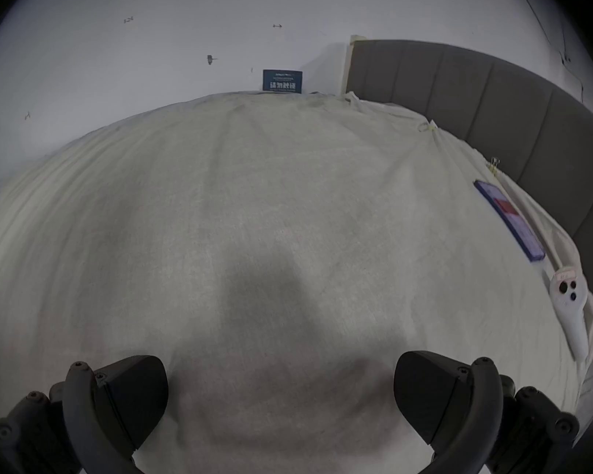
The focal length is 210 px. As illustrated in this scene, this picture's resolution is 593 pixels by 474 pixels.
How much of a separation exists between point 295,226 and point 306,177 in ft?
0.219

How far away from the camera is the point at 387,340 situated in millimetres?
91

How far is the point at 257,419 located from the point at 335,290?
75 mm

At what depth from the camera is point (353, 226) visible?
0.476ft

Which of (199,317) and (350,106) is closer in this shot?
(199,317)

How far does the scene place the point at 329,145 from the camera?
24.7cm

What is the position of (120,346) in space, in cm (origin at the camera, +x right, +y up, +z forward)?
(-9.0, -5.5, 7.0)

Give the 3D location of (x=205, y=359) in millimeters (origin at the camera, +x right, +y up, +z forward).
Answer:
(-41, -55, 77)

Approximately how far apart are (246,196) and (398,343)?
0.144m

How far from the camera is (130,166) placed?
0.194 metres

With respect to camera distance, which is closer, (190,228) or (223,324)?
(223,324)

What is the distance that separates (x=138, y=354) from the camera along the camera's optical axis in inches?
2.78

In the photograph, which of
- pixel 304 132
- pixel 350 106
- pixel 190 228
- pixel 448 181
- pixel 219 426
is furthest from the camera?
pixel 350 106

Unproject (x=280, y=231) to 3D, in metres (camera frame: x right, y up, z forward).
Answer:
(-0.010, 0.004, 0.136)

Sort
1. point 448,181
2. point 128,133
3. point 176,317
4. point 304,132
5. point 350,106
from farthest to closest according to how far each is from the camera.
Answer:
point 350,106
point 128,133
point 304,132
point 448,181
point 176,317

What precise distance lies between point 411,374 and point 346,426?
35mm

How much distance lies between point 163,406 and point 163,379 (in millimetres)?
13

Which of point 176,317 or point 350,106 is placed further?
point 350,106

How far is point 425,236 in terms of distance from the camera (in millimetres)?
147

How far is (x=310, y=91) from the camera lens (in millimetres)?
826

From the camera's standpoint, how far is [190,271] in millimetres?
108

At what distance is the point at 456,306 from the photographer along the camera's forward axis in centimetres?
10.6

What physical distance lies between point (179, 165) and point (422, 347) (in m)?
0.259
